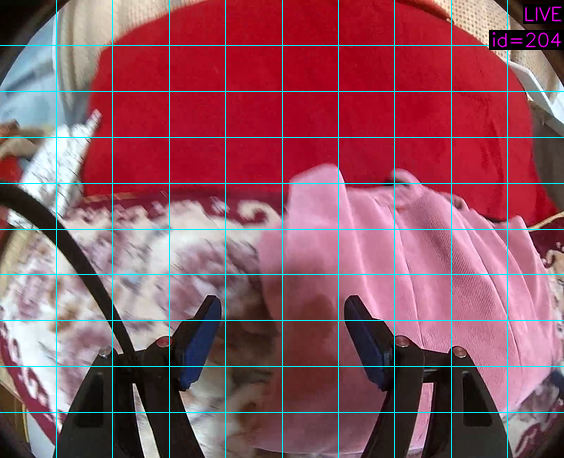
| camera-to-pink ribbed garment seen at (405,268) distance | 0.166 m |
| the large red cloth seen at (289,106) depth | 0.320 m |
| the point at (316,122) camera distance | 0.323 m |
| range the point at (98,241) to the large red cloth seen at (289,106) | 0.388 m |
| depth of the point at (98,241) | 0.256 m |
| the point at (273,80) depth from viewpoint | 0.311 m |
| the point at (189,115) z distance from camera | 0.333 m |
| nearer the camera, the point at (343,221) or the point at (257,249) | The point at (343,221) |
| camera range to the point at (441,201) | 0.182 m |
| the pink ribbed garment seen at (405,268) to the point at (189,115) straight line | 0.419 m |
